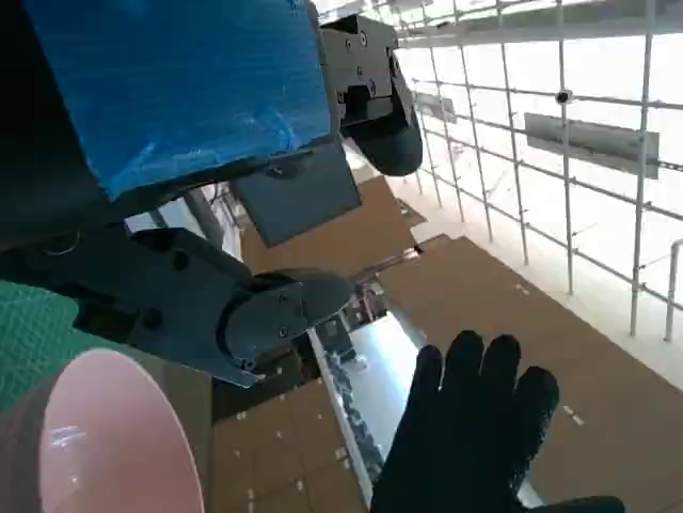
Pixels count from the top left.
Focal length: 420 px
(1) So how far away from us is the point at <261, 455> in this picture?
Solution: 92.3 inches
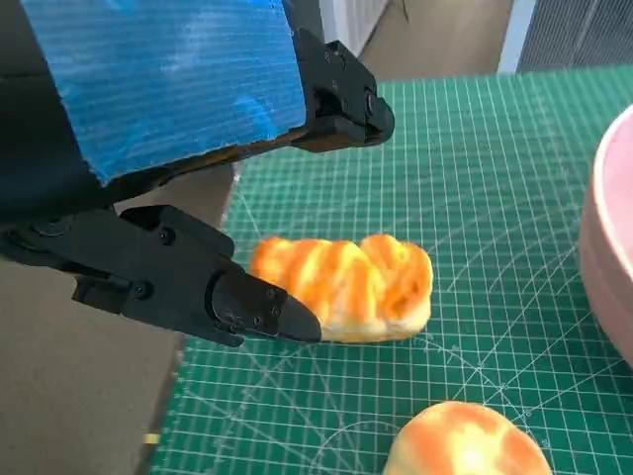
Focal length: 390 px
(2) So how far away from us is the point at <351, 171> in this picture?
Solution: 12.6 inches
